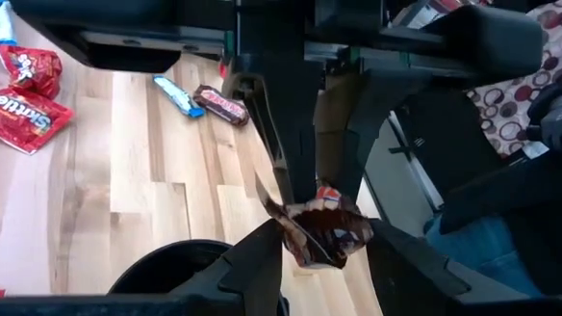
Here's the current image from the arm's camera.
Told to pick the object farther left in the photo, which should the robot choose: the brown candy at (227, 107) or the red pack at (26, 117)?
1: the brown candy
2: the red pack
2: the red pack
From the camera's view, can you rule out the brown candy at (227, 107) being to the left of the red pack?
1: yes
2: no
1: yes
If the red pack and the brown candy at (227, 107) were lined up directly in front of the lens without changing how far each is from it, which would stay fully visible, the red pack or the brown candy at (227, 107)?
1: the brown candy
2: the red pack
2: the red pack
